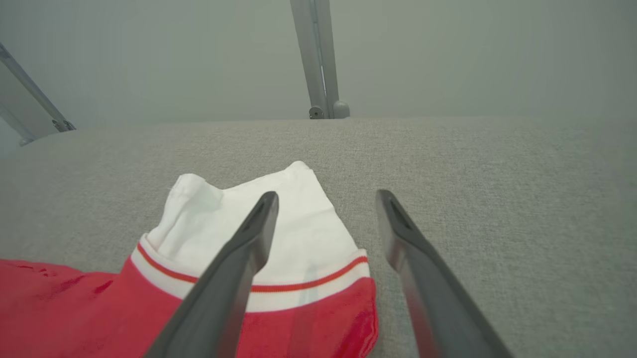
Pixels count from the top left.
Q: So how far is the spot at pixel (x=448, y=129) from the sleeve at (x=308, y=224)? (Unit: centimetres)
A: Around 19.1cm.
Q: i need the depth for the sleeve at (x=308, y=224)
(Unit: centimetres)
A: Its depth is about 16.8cm.
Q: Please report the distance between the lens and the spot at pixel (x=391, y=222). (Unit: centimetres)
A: 8.7cm, roughly.
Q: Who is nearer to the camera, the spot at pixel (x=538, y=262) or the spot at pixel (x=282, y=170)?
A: The spot at pixel (x=538, y=262), by the look of it.
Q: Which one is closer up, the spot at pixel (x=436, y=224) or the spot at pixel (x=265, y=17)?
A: The spot at pixel (x=436, y=224) is closer to the camera.
